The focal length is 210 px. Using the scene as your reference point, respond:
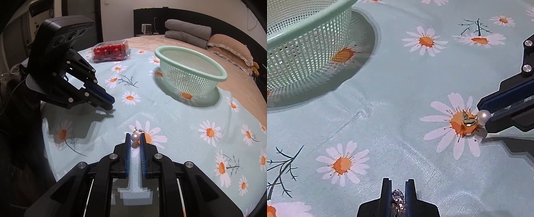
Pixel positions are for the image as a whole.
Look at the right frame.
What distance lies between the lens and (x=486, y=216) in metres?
0.12

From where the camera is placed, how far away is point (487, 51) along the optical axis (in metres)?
0.24

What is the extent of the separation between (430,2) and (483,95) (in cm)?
20.4

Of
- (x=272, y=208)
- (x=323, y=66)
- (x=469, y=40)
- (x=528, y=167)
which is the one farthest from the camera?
(x=469, y=40)

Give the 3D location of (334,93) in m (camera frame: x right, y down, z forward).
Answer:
(-0.063, -0.015, 0.199)

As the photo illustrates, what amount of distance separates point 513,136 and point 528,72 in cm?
6.0

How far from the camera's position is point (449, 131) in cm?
16.8

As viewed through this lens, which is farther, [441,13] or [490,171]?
[441,13]

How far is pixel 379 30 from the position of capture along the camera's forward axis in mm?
268

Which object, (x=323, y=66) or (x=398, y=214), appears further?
(x=323, y=66)

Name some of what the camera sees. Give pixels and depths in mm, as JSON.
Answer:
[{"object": "daisy-print cloth", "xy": [341, 122], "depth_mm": 178}, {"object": "gold fitting", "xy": [467, 122], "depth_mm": 172}]

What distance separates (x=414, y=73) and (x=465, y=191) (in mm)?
126

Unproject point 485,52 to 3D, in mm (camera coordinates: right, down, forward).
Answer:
(104, -71, 241)

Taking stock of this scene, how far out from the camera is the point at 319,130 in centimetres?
17.2

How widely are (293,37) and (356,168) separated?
0.11 metres

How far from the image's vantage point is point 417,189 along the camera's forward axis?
5.45 inches

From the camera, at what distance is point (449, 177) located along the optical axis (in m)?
0.14

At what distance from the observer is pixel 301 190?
0.14 meters
